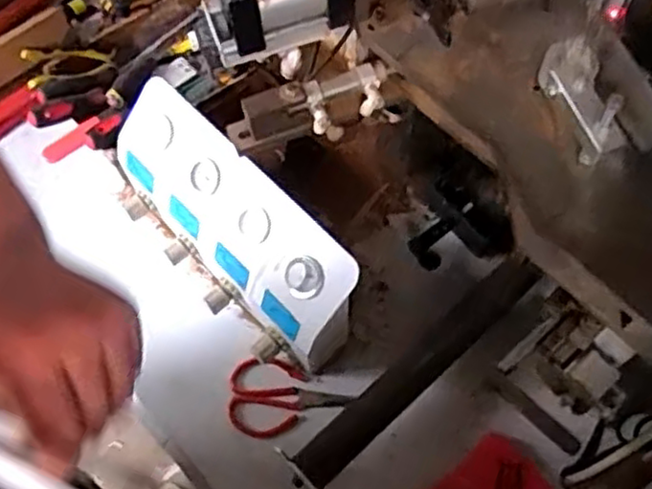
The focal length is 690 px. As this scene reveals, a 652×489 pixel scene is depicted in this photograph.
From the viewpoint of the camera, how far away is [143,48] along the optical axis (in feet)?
3.446

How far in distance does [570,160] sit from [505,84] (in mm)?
100

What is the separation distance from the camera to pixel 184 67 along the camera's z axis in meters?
1.046

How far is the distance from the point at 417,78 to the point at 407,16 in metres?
0.081

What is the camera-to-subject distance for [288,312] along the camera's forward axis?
78.6 cm

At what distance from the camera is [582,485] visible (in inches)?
31.19

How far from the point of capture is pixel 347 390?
0.850 metres

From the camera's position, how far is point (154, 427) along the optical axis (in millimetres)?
830

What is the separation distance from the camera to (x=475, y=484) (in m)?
0.798

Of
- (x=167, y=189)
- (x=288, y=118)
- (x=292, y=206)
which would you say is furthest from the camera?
(x=167, y=189)

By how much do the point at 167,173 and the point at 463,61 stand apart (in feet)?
1.293

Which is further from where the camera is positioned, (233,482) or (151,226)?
(151,226)

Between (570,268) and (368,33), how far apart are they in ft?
1.006

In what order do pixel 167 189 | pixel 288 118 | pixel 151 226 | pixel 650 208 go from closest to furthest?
pixel 650 208 < pixel 288 118 < pixel 167 189 < pixel 151 226

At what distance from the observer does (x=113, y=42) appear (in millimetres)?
1051

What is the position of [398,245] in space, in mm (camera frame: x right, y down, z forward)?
(98, 1, 926)

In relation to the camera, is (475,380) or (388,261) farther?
(388,261)

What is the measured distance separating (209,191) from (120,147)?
15.3cm

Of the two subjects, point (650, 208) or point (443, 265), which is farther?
point (443, 265)

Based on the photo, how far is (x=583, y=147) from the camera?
2.002ft

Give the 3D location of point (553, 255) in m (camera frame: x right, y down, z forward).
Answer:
(0.195, 0.010, 0.589)

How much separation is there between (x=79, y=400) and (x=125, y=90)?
29.57 inches

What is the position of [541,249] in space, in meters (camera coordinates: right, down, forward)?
(0.187, 0.004, 0.597)
